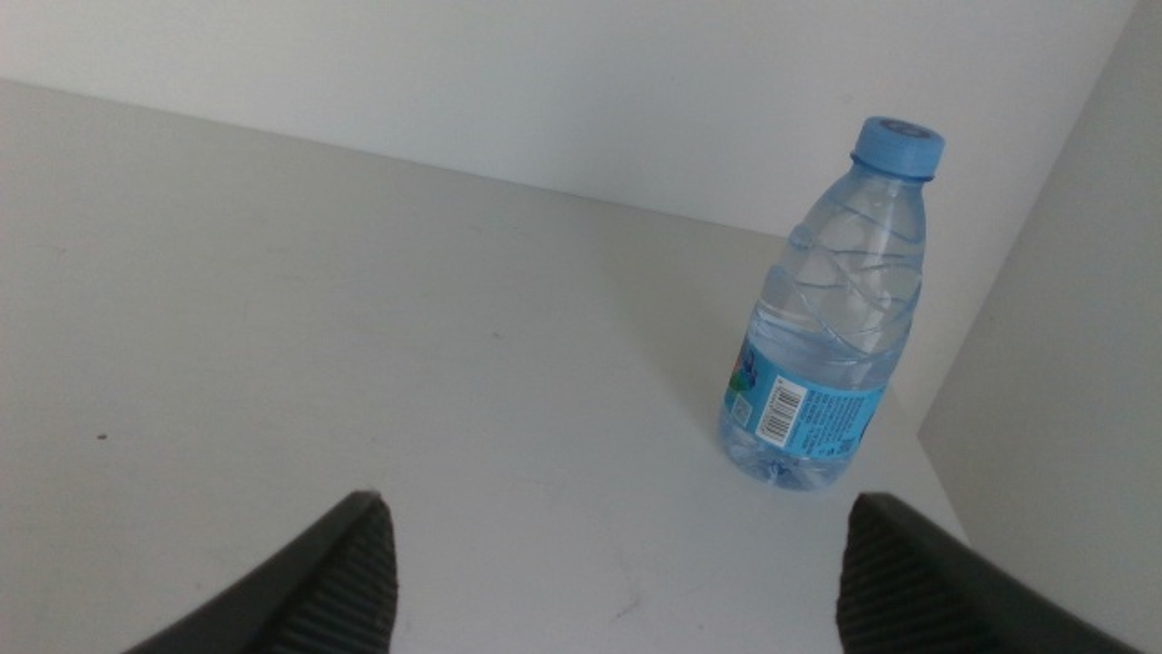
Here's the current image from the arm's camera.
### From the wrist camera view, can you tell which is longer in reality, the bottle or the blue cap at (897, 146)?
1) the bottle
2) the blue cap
1

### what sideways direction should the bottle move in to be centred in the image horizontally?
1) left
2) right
1

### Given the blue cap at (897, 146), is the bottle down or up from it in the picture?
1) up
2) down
2

